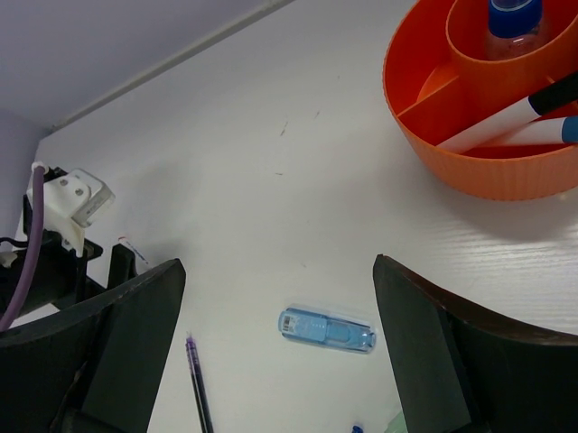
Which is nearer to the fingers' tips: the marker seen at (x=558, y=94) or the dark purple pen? The marker
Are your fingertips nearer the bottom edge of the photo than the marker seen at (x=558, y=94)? Yes
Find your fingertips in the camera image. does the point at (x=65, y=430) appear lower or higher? Lower
